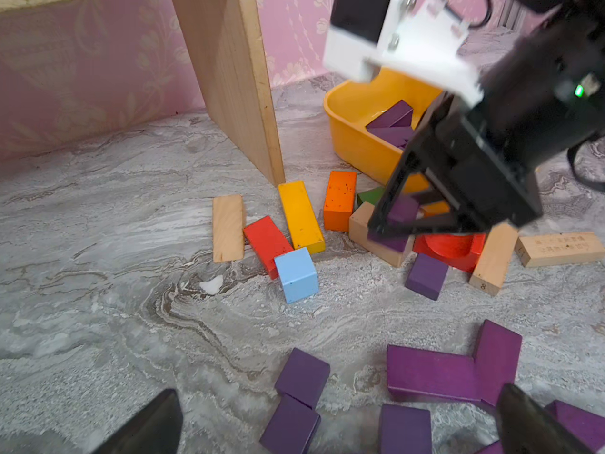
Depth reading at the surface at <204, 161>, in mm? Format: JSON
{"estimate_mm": 435}

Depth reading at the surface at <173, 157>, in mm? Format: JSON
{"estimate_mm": 445}

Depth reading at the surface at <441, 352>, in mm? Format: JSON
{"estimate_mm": 247}

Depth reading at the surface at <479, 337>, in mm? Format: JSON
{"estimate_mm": 240}

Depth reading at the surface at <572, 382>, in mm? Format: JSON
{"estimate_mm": 220}

